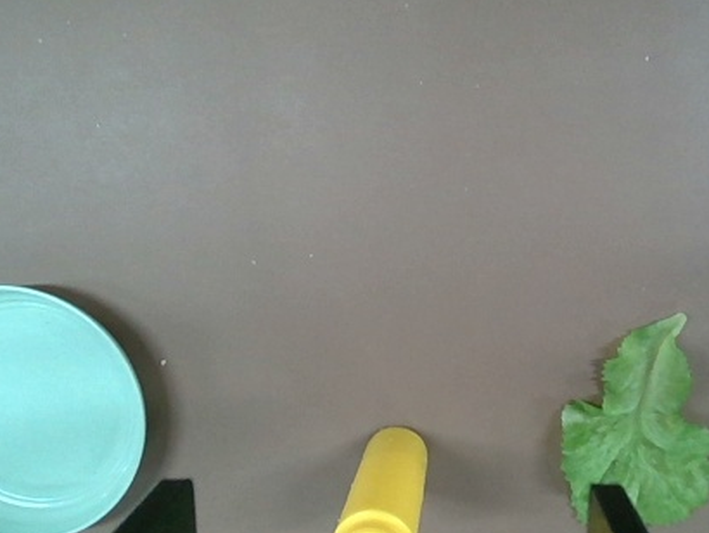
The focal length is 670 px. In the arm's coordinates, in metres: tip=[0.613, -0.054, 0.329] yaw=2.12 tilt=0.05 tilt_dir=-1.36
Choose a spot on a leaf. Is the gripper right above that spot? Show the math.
Leaf: pixel (635, 442)
Going straight down, the gripper lands at: (443, 291)
Error right in the image ~ 0.140 m
Error up in the image ~ -0.109 m
Image right, in the arm's axes = (cos(yaw), sin(yaw)) = (cos(2.12), sin(2.12)) = (-0.522, 0.853)
Image up, in the arm's axes = (-sin(yaw), cos(yaw)) = (-0.853, -0.522)
Move = error right * image right + error up * image up = 0.140 * (-0.522, 0.853) + (-0.109) * (-0.853, -0.522) = (0.020, 0.176) m
New position = tip + move = (0.613, -0.054) + (0.020, 0.176) = (0.633, 0.122) m
Length of the move = sqrt(0.020**2 + 0.176**2) = 0.177 m
Lined up (within 0.02 m)? 0.177 >= 0.02, so no
